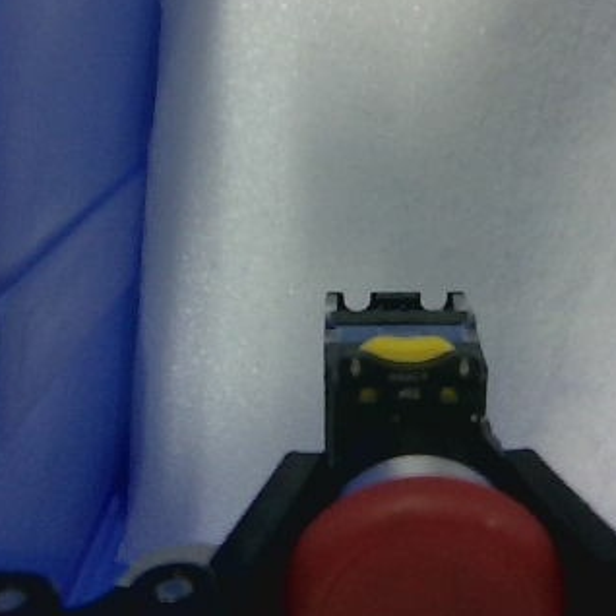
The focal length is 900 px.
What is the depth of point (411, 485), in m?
0.12
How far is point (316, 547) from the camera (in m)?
0.12
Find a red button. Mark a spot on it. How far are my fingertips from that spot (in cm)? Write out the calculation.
Where the fingertips would meet: at (406, 499), depth ≈ 16.0 cm
Red button: at (415, 556), depth ≈ 11.5 cm
Ahead = object depth − fingertip depth = 11.5 − 16.0 = -4.5 cm
Right of the fingertips ≈ -0.2 cm
Down from the fingertips ≈ -0.9 cm
Distance = √(ahead² + right² + down²) = √((-4.5)² + (-0.2)² + (-0.9)²) = 4.6 cm
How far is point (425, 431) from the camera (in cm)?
14.7
